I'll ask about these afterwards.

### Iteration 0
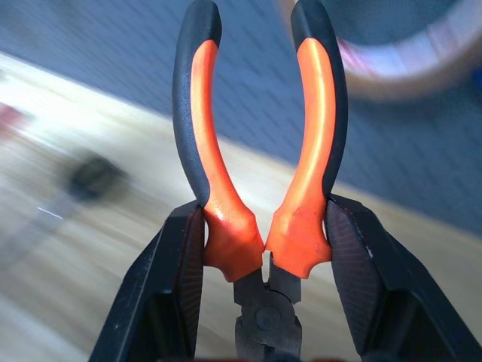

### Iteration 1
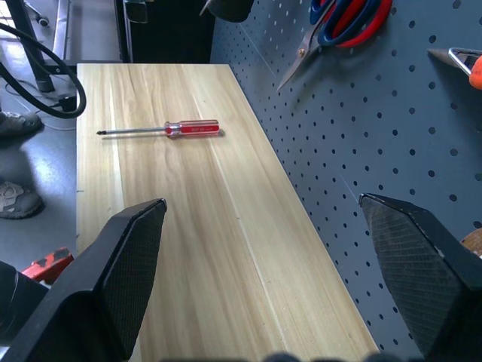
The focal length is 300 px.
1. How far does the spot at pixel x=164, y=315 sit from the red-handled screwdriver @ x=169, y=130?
Estimated: 26.5 centimetres.
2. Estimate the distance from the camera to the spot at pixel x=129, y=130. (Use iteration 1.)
I'd say 44.2 centimetres.
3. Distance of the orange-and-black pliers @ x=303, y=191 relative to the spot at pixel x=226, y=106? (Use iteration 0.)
Best guess: 21.9 centimetres.
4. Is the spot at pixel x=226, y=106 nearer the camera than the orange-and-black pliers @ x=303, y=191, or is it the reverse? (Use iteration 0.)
The closer one is the orange-and-black pliers @ x=303, y=191.
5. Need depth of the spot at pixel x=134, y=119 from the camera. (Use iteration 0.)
About 35.6 centimetres.
